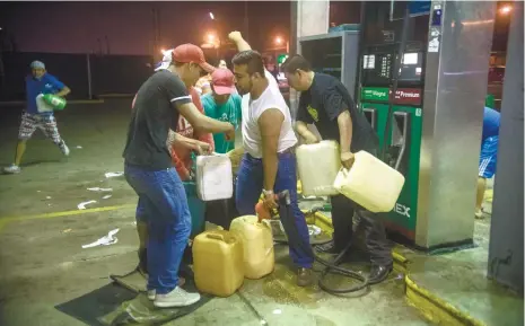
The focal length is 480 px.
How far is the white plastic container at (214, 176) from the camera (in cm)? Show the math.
Endpoints: (214, 152), (214, 200)
Actual size ~ 36.6 cm
Apparent size = 200 - 152 = 48 px
Distance from the camera = focal length * actual size / apparent size = 480 * 36.6 / 48 = 366.0 cm
